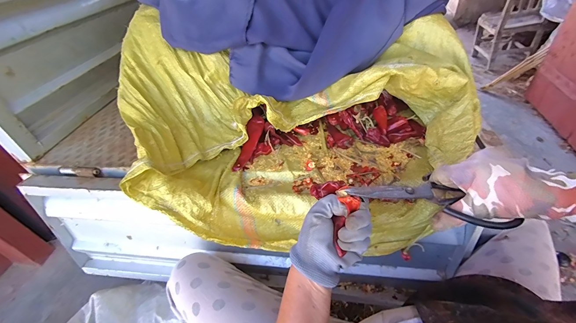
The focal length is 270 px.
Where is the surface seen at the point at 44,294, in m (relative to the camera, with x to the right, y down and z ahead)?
(-1.076, 0.587, 1.194)

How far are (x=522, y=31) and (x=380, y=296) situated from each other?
2.28 m

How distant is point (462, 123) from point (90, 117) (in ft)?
2.98

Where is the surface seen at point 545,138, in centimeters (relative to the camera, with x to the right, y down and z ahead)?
(137.7, -12.1, 145.0)

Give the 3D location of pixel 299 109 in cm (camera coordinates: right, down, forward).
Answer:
(2.4, -10.5, 55.0)

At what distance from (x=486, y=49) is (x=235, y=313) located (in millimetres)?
2669

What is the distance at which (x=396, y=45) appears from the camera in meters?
0.56

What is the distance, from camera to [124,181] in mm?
426

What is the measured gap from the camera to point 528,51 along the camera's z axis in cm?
197.2

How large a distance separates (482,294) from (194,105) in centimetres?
61.0

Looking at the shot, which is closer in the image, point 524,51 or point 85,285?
point 85,285

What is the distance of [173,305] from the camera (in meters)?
0.53

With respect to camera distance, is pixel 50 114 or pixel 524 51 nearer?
pixel 50 114

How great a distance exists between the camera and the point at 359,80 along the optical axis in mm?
493

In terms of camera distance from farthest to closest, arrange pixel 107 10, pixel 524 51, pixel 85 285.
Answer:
1. pixel 524 51
2. pixel 85 285
3. pixel 107 10

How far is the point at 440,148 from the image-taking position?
0.47m

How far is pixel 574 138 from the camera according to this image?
1.33m

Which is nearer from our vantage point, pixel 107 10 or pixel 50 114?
pixel 50 114

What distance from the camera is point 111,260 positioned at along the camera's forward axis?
2.510 feet

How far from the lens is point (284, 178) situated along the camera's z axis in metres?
0.50

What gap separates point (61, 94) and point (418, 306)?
2.949ft

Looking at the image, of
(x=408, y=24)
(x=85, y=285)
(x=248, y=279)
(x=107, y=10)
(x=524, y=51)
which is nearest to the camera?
(x=248, y=279)

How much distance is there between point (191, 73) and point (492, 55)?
2.43 m
